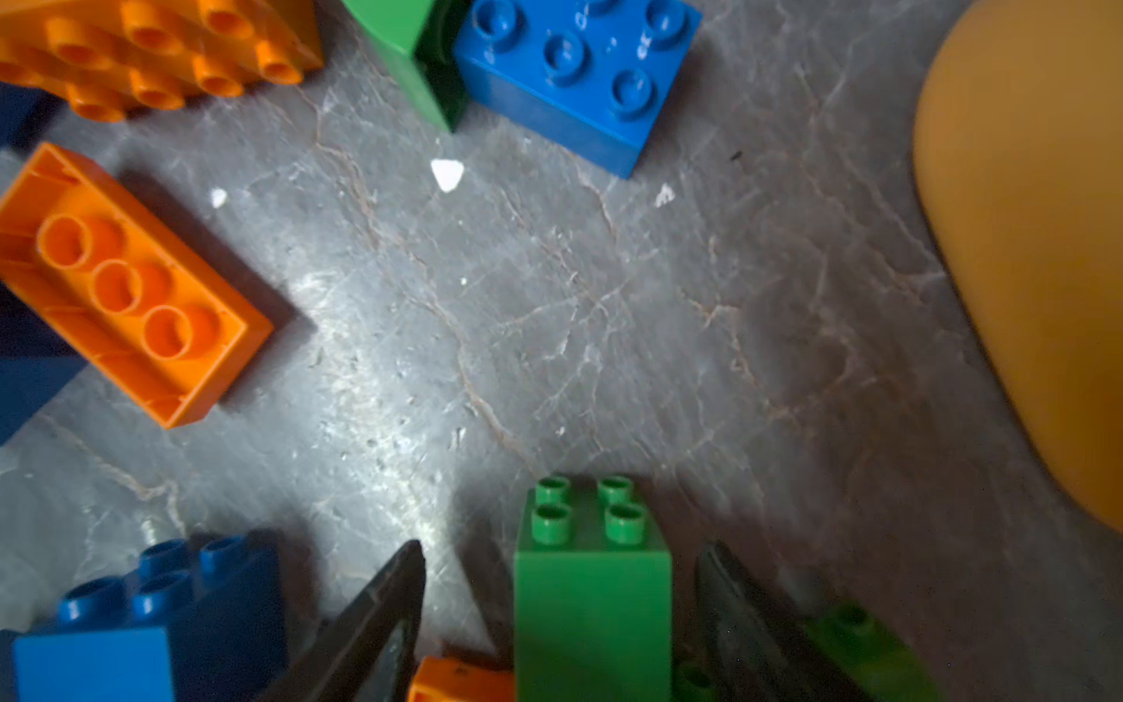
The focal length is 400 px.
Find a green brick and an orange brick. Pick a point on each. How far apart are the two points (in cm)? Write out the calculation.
Green brick: pixel (590, 586), depth ≈ 8.0 cm
Orange brick: pixel (95, 264), depth ≈ 9.9 cm
Offset across the image ≈ 13.9 cm
Depth offset = 9.9 − 8.0 = 1.9 cm
Total distance = √(offset across the image² + depth offset²) = √(13.9² + 1.9²) = 14.0 cm
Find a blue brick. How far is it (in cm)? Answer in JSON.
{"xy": [571, 66], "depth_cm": 8.5}
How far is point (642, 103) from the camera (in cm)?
8.5
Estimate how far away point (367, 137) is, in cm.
10.8
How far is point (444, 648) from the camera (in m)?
0.11
